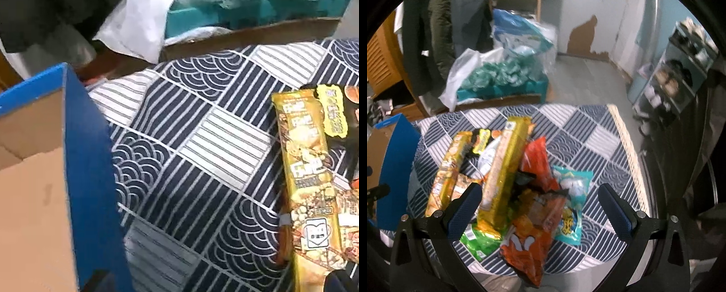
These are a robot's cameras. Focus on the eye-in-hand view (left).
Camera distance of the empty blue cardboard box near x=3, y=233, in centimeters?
29
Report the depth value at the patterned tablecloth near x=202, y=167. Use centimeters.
28
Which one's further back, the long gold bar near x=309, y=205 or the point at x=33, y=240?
point at x=33, y=240
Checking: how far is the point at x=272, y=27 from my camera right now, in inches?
18
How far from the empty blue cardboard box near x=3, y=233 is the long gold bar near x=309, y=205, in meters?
0.33
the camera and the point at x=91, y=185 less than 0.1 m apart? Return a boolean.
false
